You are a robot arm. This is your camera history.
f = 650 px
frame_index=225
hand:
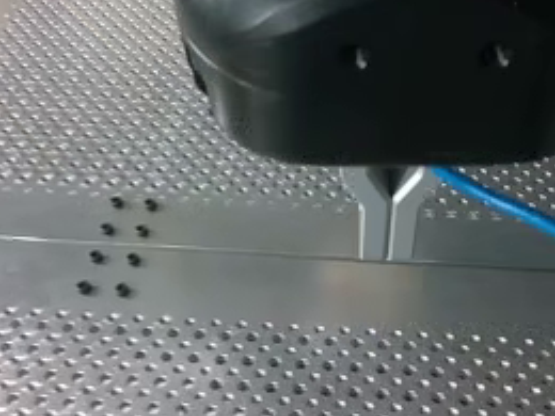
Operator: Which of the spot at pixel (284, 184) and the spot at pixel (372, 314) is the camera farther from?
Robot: The spot at pixel (284, 184), it's more distant.
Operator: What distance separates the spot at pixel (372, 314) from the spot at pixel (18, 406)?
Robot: About 261 mm.
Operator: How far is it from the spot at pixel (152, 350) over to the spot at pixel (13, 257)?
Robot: roughly 155 mm
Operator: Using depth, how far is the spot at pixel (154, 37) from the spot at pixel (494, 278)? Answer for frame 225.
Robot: Best guess: 465 mm.
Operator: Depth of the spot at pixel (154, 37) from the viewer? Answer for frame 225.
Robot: Close to 752 mm.
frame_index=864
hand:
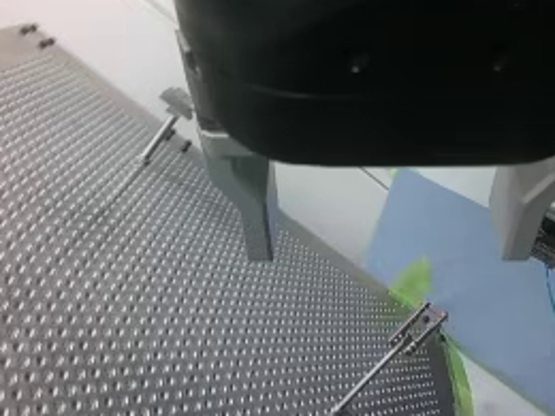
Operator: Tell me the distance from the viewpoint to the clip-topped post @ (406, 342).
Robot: Approximately 673 mm.
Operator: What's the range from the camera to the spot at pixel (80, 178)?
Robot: The depth is 759 mm.
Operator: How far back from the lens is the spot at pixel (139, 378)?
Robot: Depth: 566 mm.
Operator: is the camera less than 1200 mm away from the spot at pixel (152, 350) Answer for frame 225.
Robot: yes
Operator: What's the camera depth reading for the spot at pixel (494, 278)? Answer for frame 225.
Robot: Roughly 516 mm.
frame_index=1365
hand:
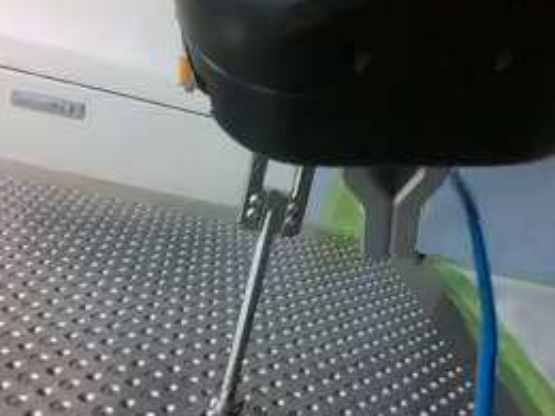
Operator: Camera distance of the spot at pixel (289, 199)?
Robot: About 320 mm from the camera.
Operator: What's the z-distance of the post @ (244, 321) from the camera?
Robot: About 336 mm from the camera.
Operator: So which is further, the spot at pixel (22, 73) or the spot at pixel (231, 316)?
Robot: It would be the spot at pixel (22, 73).
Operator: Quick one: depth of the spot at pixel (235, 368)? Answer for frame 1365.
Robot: Looks like 342 mm.
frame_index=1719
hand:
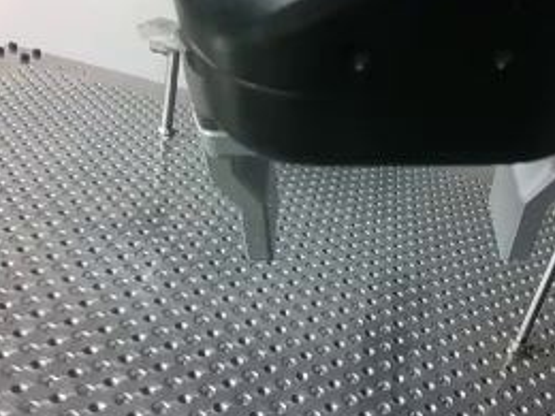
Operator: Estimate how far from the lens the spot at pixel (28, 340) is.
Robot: I'd estimate 375 mm.
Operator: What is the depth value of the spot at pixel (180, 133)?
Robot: I'd estimate 698 mm.
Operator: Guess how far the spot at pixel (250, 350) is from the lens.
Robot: Roughly 400 mm.
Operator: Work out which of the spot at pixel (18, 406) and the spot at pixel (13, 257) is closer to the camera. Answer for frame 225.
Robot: It's the spot at pixel (18, 406).
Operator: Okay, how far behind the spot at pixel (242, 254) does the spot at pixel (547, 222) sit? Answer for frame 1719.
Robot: 175 mm, approximately.
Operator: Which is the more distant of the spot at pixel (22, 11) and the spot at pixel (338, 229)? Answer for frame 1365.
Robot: The spot at pixel (22, 11) is the more distant one.
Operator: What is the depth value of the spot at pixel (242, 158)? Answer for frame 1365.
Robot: About 1168 mm from the camera.
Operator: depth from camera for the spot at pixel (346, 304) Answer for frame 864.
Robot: The spot at pixel (346, 304) sits about 947 mm away.
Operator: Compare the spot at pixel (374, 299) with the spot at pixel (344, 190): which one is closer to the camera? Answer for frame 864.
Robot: The nearer one is the spot at pixel (374, 299).
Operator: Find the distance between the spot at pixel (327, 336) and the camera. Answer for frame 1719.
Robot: Maybe 427 mm.
